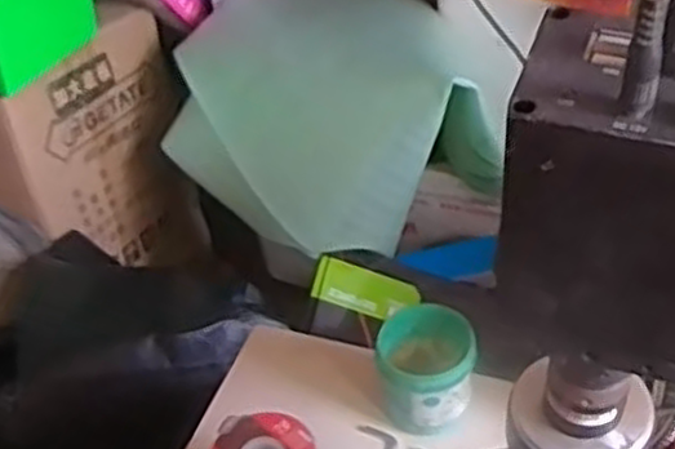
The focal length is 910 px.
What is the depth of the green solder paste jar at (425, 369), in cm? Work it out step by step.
Edge pixels: (423, 302), (423, 435)
Physical size ≈ 8.7 cm
Size in the image = 435 − 302 = 133 px
Depth = focal length × physical size / size in the image = 910 × 8.7 / 133 = 59.5 cm
